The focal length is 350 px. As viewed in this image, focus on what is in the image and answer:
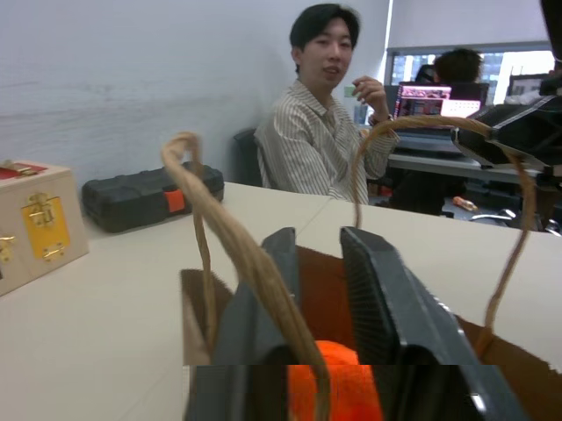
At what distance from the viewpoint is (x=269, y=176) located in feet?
3.234

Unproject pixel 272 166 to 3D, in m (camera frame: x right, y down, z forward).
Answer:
(-0.017, -0.135, 0.959)

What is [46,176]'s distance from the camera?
1.682ft

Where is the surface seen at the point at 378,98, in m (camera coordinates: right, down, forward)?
(0.283, -0.333, 0.984)

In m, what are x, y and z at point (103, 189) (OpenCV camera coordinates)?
(-0.328, -0.047, 0.645)

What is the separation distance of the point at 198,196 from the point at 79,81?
0.781 meters

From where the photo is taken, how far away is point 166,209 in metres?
0.668

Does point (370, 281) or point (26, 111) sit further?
point (26, 111)

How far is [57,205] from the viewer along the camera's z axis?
0.526m

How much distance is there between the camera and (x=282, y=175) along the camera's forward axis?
0.945 meters

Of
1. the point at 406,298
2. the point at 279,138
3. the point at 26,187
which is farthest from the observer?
the point at 279,138

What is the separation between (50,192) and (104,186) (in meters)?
0.151

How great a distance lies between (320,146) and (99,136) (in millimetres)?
556

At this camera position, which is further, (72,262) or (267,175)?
(267,175)

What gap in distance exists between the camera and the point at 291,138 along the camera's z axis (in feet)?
3.064

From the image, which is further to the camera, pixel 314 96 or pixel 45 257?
pixel 314 96

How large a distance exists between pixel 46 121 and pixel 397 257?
0.781 meters

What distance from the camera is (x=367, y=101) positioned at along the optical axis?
994 mm

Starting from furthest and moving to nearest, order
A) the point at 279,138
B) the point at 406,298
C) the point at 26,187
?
the point at 279,138
the point at 26,187
the point at 406,298

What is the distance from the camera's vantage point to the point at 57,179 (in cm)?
52.9

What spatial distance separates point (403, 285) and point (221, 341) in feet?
0.120

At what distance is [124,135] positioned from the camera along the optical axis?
2.694 feet

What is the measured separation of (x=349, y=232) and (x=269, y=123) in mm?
893
